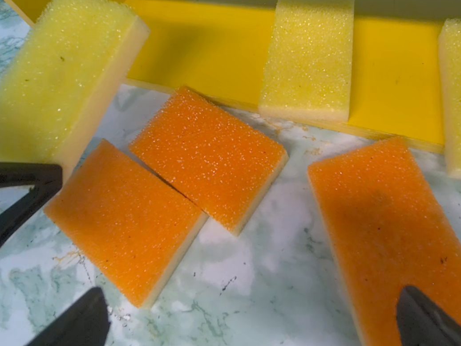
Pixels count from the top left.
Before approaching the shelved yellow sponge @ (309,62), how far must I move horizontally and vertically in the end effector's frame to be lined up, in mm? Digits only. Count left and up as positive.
(-53, 28)
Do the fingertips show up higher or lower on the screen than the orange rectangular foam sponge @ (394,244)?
lower
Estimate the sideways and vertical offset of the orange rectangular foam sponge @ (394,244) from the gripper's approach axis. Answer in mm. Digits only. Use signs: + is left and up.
(-91, -47)
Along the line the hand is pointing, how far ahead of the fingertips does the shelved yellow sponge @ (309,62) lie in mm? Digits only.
177
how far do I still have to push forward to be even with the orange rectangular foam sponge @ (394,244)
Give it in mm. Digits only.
71
